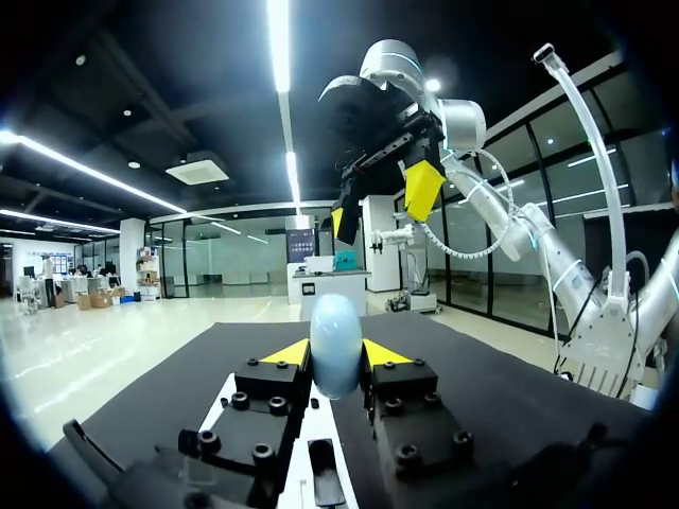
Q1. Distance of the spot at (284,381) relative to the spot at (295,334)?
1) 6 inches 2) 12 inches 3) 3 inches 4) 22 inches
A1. 4

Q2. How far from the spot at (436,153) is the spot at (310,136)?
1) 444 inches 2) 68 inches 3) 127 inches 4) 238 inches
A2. 3

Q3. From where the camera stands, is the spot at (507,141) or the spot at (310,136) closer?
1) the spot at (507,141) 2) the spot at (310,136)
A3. 1

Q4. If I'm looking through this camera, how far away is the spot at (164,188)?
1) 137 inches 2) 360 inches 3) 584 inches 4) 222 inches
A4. 1

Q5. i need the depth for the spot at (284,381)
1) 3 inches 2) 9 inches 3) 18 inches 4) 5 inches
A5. 1

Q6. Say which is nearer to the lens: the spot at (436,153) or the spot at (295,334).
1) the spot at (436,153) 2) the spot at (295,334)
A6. 1

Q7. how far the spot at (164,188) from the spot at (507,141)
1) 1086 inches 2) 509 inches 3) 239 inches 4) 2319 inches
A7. 3

